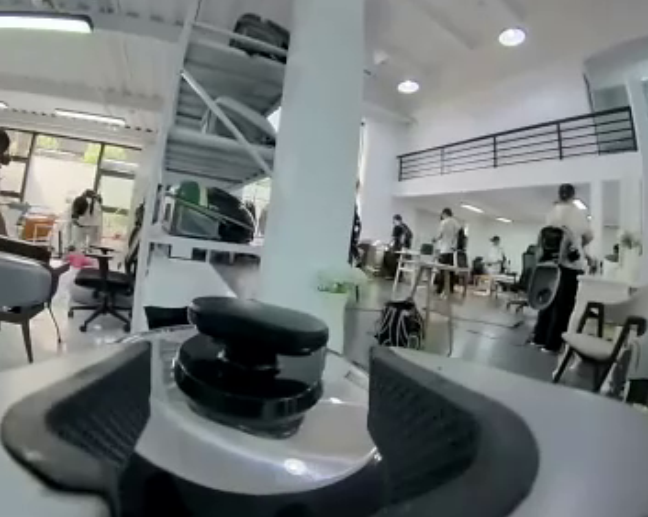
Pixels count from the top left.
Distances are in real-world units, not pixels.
distance from point [221, 79] to point [94, 79]?
Around 10.9 feet, point to point.
Find which of point [78, 70] and point [221, 79] lies farther from the camera.
Point [78, 70] is more distant.
Which lies at the greater depth: point [173, 15] or point [219, 156]?
Point [173, 15], by depth.
What is the true 3D distance from point [120, 90] to point [173, 15]?
Approximately 7.1 feet.
Find out if point [120, 90] is farther than 20 feet from the camera
(yes/no)
No.
Report the depth value at point [151, 143].
Approximately 12.7 feet.
What's the distance from my viewpoint to point [94, 79]?
Maybe 8.2 feet.
Measure how far point [219, 156] and point [78, 70] are from each other.
They're about 11.4 feet apart.
